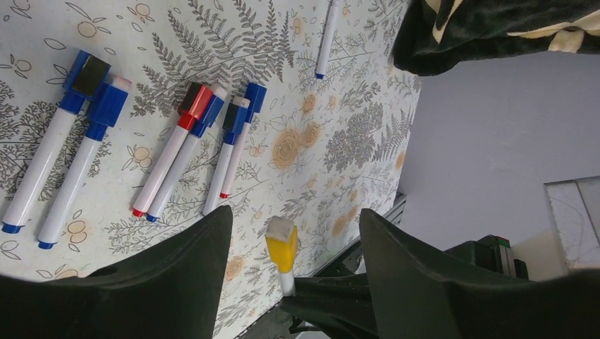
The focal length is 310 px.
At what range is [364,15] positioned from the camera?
35.6cm

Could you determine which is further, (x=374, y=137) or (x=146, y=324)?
(x=374, y=137)

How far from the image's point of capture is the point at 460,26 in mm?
413

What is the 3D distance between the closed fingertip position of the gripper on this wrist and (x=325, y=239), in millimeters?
343

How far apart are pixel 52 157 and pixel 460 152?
26.04 inches

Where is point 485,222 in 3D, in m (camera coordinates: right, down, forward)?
(0.395, 0.106, 0.648)

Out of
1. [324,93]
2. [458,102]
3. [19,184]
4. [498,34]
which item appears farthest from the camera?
[458,102]

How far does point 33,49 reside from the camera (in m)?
0.150

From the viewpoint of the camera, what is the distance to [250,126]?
0.280m

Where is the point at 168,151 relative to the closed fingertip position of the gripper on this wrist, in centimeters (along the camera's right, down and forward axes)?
(-9.3, -3.4, 6.8)

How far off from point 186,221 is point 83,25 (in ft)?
0.515

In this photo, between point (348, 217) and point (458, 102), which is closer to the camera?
point (348, 217)

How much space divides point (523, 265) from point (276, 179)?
23.6 centimetres

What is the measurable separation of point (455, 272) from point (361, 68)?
361 millimetres

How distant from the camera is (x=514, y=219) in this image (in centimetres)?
60.8

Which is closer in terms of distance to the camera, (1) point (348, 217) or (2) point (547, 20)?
(2) point (547, 20)

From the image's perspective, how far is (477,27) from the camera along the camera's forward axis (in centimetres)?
41.4

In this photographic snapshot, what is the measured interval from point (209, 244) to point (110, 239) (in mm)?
148

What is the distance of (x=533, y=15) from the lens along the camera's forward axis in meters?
0.374

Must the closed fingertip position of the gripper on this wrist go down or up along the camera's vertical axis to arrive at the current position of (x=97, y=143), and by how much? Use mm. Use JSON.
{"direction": "up", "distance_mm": 36}

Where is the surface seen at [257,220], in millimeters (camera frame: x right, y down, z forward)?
(-48, 52, 334)

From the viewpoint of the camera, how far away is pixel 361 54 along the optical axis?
0.379 metres

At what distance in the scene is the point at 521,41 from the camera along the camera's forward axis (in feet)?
1.441

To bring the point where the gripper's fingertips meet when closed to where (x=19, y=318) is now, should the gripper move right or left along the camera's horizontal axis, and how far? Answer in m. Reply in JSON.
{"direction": "left", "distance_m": 0.034}

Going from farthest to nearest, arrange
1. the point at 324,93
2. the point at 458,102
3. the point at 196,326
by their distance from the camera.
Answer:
the point at 458,102
the point at 324,93
the point at 196,326

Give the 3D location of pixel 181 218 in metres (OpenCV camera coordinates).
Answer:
(-0.101, 0.038, 0.256)

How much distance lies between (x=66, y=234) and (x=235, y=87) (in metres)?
0.157
